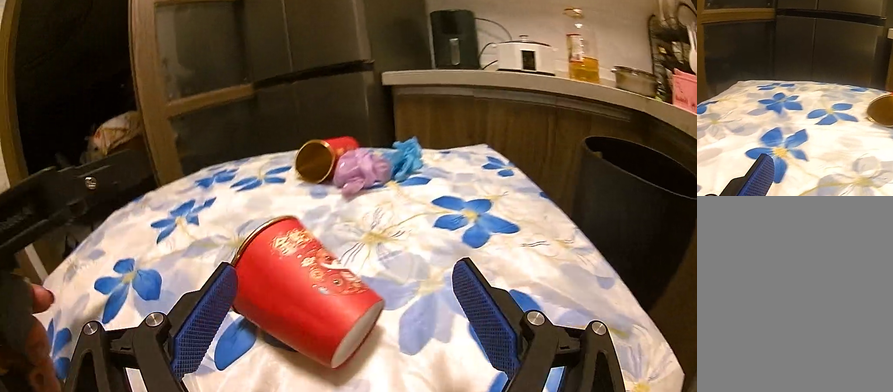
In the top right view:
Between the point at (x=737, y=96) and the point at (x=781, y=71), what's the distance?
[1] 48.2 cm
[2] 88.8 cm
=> [2] 88.8 cm
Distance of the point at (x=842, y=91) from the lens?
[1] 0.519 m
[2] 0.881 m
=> [1] 0.519 m
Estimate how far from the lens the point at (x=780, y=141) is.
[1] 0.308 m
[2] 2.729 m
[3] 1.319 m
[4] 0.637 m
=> [1] 0.308 m
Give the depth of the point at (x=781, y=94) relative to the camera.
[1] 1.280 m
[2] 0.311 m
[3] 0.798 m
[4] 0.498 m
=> [4] 0.498 m
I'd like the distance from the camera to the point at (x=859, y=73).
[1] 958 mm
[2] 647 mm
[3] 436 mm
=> [1] 958 mm
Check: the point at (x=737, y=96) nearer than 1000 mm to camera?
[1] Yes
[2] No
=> [1] Yes
